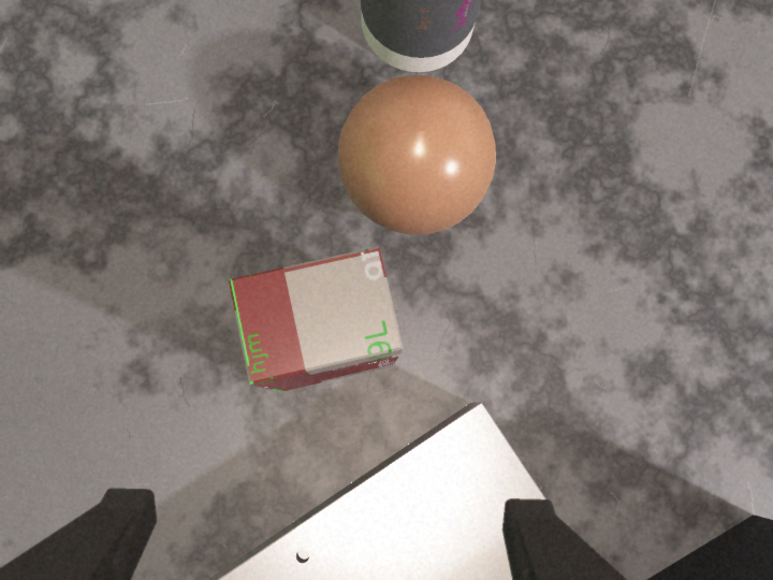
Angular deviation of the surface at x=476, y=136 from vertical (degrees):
49
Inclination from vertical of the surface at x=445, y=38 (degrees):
0
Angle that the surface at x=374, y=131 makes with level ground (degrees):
36
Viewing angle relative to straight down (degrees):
9
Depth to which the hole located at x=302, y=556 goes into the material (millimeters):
9
